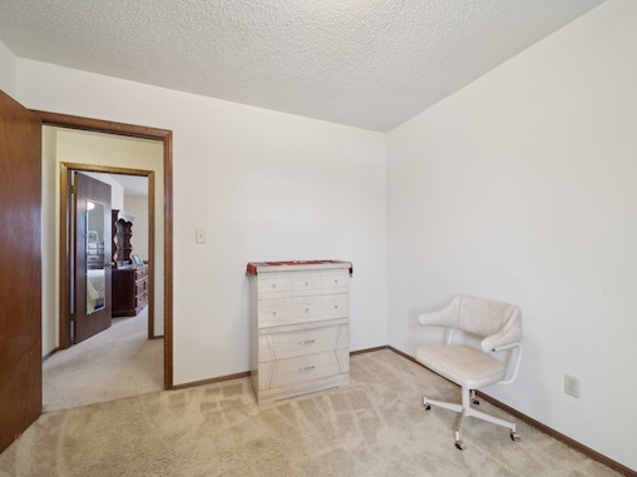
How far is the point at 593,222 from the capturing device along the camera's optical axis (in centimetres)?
152

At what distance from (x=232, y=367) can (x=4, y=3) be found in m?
2.84

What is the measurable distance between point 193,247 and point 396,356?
238 centimetres

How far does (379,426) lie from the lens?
185 centimetres

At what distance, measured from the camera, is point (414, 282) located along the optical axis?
2.86 m

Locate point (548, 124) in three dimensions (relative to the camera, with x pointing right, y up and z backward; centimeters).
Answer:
(151, 74, -174)

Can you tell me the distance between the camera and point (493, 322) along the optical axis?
190 cm

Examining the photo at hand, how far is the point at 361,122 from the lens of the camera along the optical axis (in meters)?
3.05

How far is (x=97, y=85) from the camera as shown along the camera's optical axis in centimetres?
232

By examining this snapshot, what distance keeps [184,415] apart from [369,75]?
291cm

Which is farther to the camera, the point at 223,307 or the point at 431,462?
the point at 223,307

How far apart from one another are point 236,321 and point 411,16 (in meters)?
2.65

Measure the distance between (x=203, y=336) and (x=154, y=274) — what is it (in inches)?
65.7

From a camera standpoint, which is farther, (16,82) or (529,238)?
(16,82)

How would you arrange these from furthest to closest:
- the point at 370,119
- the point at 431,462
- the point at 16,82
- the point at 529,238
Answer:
the point at 370,119 → the point at 16,82 → the point at 529,238 → the point at 431,462

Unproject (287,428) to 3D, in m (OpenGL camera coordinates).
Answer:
(-0.19, -1.28, -1.87)

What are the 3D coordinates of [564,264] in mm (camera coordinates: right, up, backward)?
(1550, -166, -1649)

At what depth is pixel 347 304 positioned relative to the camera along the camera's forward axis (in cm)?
246

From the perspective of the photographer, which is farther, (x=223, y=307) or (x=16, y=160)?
(x=223, y=307)

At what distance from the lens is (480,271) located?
2.16m

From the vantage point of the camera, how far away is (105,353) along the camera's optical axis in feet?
10.7

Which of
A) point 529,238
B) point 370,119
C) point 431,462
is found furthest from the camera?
point 370,119

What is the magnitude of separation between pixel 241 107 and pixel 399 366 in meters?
2.97
